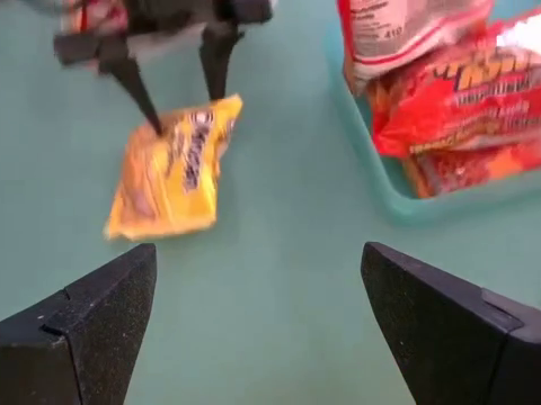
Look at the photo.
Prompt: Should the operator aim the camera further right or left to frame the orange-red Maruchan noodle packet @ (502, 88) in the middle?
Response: right

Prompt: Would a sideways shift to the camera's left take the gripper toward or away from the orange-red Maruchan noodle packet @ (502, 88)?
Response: away from

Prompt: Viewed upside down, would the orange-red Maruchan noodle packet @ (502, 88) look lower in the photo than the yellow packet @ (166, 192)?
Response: yes

